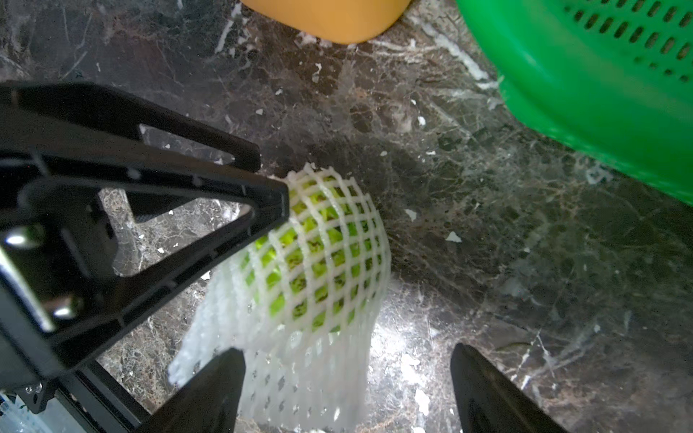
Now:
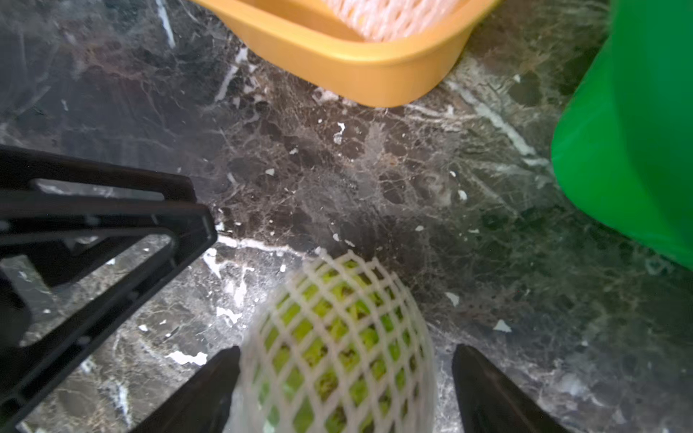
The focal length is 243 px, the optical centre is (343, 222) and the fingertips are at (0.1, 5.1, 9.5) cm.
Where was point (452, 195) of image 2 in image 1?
[412, 121]
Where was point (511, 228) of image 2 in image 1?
[464, 148]
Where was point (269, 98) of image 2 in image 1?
[259, 46]
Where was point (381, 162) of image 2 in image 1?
[352, 96]
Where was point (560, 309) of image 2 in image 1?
[506, 220]
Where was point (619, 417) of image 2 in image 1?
[554, 315]
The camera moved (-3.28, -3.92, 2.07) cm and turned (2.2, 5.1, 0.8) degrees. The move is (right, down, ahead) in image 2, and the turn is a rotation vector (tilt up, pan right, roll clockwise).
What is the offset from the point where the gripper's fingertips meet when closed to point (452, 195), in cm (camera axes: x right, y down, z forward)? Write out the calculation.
In image 1: (412, 121)
Lens distortion: small
With the camera's turn undone = (412, 121) rotated by (-2.2, -5.1, -0.8) degrees = (387, 133)
Parallax in x = 387 − 452 = -65 px
Pixels from centre = 387 − 343 = 44 px
Depth = (focal length × move right − pixels from centre × move ahead) / parallax = (243 × (-3.28) − 44 × 2.07) / (-65) = (-797.04 − 91.08) / (-65) = -888.12 / (-65) = 13.7 cm
Right of the camera = (x − centre x) × depth / focal length = (452 − 343) × 13.7 / 243 = 6.1 cm
Down from the camera = (y − centre y) × depth / focal length = (195 − 222) × 13.7 / 243 = -1.5 cm
From the fingertips = (right, down, depth) − fingertips = (6.1, -1.5, 13.7) − (0.1, 5.1, 9.5) = (6.0, -6.6, 4.2) cm
Between the fingers? no
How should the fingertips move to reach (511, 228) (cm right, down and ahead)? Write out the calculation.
In image 1: (464, 148)
Lens distortion: small
With the camera's turn undone = (464, 148) rotated by (-2.2, -5.1, -0.8) degrees = (436, 159)
Parallax in x = 436 − 511 = -75 px
Pixels from centre = 436 − 343 = 93 px
Depth = (focal length × move right − pixels from centre × move ahead) / parallax = (243 × (-3.28) − 93 × 2.07) / (-75) = (-797.04 − 192.51) / (-75) = -989.55 / (-75) = 13.2 cm
Right of the camera = (x − centre x) × depth / focal length = (511 − 343) × 13.2 / 243 = 9.1 cm
Down from the camera = (y − centre y) × depth / focal length = (228 − 222) × 13.2 / 243 = 0.3 cm
From the fingertips = (right, down, depth) − fingertips = (9.1, 0.3, 13.2) − (0.1, 5.1, 9.5) = (9.0, -4.8, 3.7) cm
Between the fingers? no
